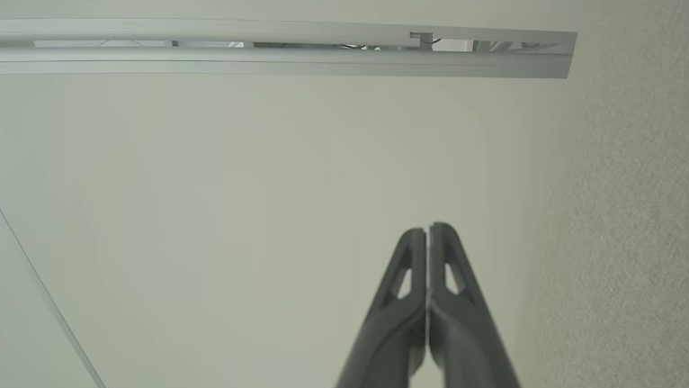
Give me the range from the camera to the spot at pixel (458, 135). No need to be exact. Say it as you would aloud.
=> Seventy-two centimetres
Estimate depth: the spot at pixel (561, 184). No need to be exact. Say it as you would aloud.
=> Thirty-seven centimetres
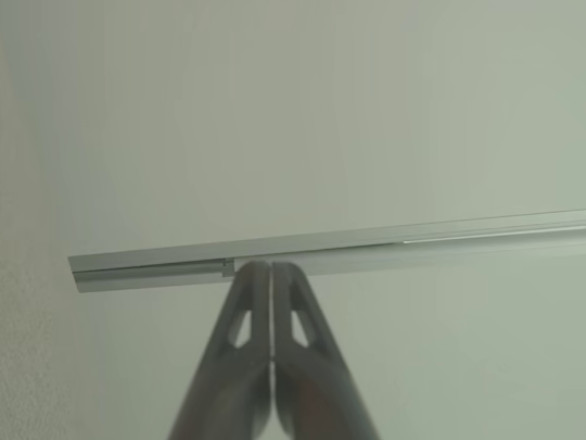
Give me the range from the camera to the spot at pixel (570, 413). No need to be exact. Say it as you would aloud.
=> Ninety-nine centimetres
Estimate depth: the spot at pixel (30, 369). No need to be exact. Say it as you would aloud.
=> Thirty-four centimetres
